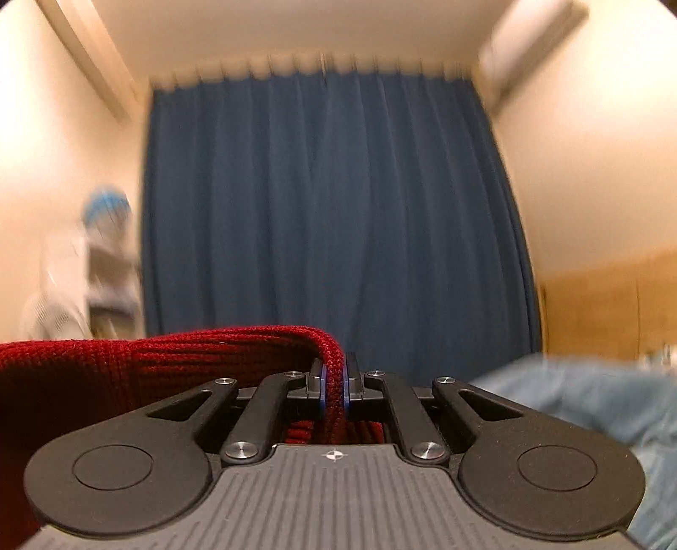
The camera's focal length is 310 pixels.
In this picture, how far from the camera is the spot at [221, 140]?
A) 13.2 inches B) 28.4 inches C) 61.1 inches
C
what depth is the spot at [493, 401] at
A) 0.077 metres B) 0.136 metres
A
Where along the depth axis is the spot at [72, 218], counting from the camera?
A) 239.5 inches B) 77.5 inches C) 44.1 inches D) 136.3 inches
C
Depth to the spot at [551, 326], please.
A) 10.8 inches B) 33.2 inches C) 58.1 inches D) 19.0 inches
C
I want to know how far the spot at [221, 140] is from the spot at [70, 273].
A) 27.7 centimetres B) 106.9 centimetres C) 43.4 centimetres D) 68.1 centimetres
B
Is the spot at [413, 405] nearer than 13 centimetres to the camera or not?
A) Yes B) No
A
